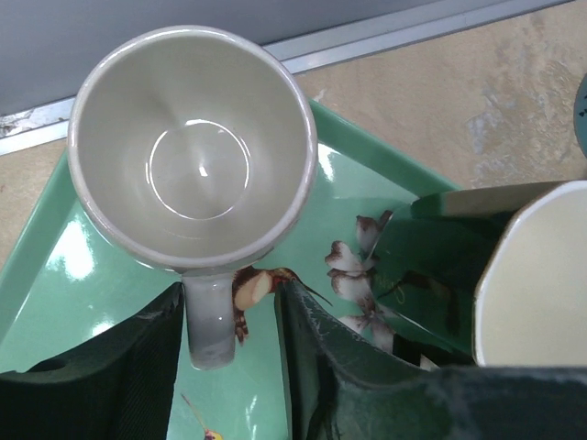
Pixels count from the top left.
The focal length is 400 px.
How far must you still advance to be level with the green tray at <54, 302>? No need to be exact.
Around 3 centimetres to go.
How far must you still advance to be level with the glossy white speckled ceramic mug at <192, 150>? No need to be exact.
Around 4 centimetres to go.
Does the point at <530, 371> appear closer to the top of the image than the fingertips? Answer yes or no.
No.
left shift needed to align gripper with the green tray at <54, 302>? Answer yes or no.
yes
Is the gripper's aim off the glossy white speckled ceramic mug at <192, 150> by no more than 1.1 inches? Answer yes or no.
no
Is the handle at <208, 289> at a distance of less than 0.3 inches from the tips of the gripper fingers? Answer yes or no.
no
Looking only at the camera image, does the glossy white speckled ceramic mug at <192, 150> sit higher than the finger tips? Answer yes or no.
Yes.
